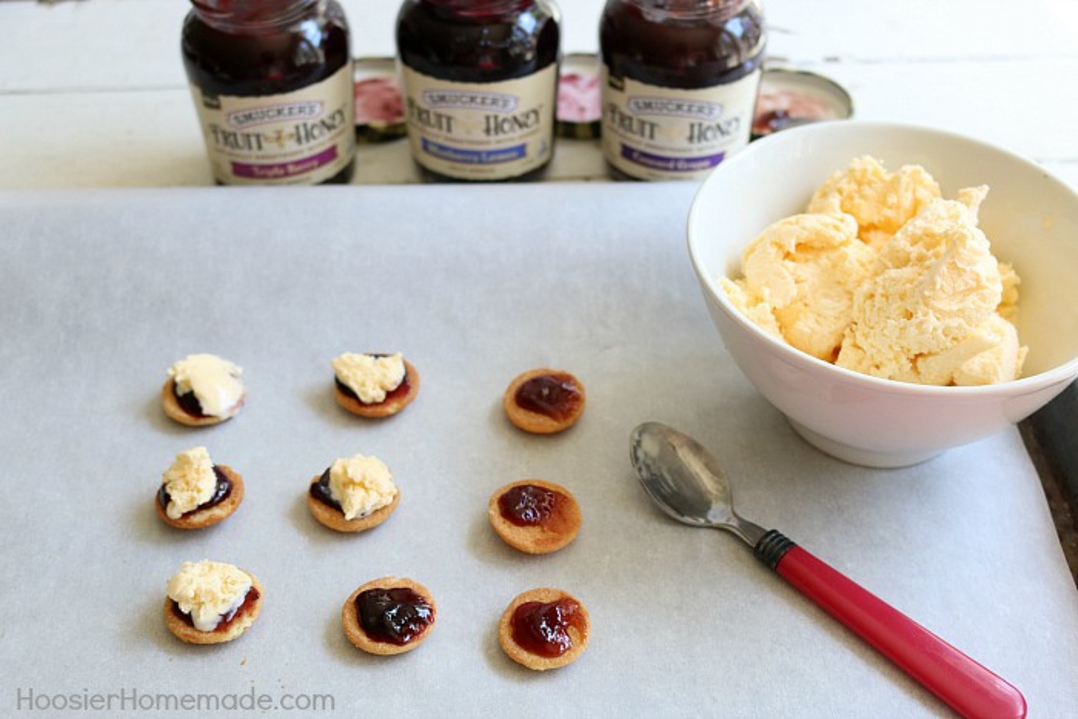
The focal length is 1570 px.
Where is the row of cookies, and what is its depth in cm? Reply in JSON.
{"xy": [364, 499], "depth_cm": 58.2}
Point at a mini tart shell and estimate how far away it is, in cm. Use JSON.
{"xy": [216, 635], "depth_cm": 54.5}
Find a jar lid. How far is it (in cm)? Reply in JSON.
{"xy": [798, 100], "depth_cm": 79.0}
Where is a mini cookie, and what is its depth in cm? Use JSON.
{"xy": [211, 602], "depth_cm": 54.4}
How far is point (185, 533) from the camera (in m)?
0.58
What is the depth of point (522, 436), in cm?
62.6
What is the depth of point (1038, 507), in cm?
59.4
